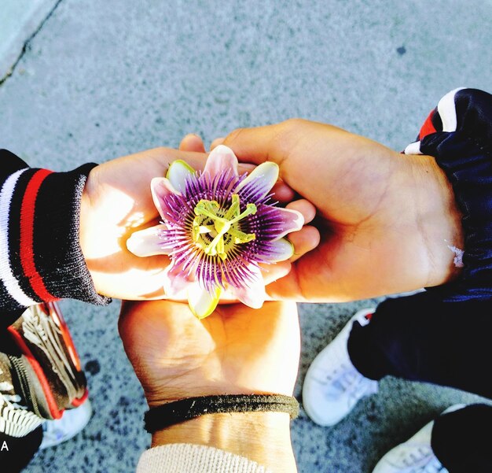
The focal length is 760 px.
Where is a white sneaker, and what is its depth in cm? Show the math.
Location: (335, 380)
Edges: (320, 424), (362, 309)
Size in the image = √((362 − 320)² + (424 − 309)²) = 122 px
True size ≈ 17.0 cm
Distance = focal length × true size ÷ size in the image = 760 × 17.0 ÷ 122 = 105.9 cm
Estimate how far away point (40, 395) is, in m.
0.873
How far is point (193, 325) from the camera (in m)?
0.872
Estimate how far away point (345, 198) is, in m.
0.816
